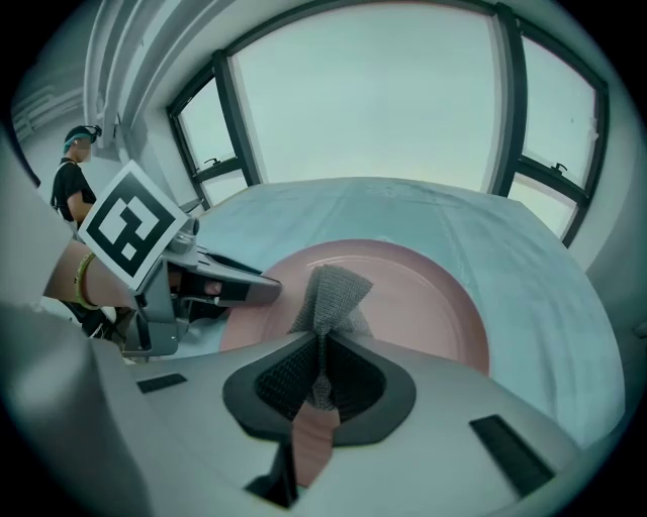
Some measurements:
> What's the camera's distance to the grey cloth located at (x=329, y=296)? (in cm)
Approximately 10.8 cm.
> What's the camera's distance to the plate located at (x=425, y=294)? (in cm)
Approximately 16.0 cm.
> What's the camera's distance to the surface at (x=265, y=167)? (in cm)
Approximately 107.4 cm.
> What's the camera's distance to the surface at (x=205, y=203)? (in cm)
Approximately 152.2 cm.
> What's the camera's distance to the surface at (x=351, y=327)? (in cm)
Approximately 11.0 cm.
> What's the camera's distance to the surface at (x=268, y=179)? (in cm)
Approximately 114.4 cm.
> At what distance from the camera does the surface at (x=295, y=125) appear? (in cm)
Depth: 79.2 cm.
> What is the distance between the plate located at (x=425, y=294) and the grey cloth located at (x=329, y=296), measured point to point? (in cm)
~13.1 cm
